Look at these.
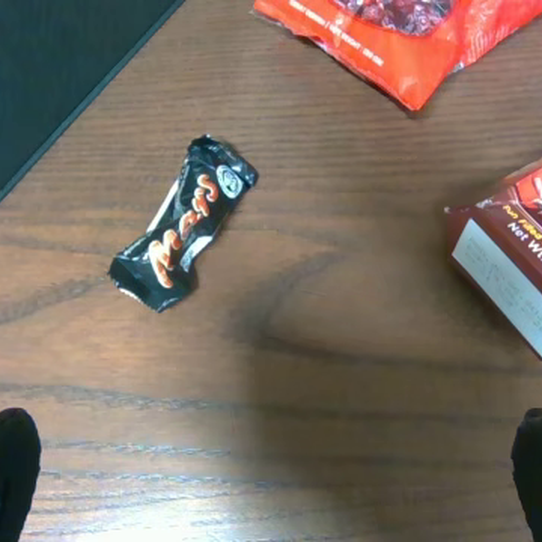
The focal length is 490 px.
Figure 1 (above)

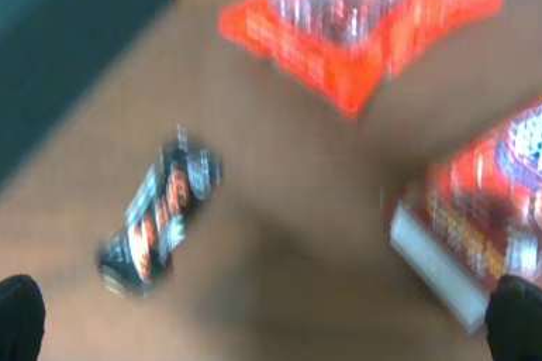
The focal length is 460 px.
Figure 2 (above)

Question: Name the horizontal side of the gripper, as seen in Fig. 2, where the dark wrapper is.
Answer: left

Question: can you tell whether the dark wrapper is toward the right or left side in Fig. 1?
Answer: left

